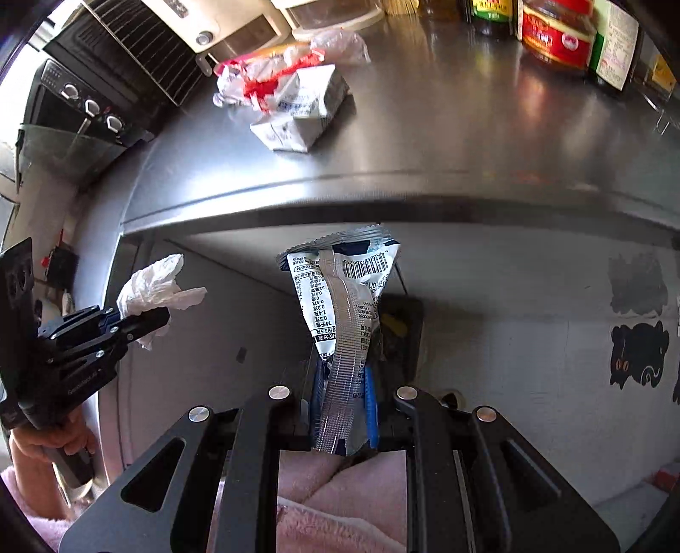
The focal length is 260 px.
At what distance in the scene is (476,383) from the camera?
2.533ft

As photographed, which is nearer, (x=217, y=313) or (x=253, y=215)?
(x=253, y=215)

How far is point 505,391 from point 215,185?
3.261ft

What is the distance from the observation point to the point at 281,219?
0.202 meters

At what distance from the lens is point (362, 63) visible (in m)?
0.208

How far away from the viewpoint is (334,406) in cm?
9.7

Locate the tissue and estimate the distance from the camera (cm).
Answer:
(155,282), 15.4 cm

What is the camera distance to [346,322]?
112 millimetres

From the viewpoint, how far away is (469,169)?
0.468ft

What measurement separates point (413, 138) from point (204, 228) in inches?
8.12

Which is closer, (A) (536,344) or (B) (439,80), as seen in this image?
(B) (439,80)

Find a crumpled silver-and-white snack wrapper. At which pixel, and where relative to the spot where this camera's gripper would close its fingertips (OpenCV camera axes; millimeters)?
(344,297), offset (1, -29, -10)

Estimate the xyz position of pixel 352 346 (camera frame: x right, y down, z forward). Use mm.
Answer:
(5, 28, 107)

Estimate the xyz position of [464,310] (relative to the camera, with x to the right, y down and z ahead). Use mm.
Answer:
(387, 92, 737)

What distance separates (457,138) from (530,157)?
0.182 feet

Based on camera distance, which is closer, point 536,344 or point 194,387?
point 194,387

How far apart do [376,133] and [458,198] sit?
81mm

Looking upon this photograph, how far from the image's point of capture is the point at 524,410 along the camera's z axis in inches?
26.69

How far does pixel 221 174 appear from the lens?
22.1 centimetres
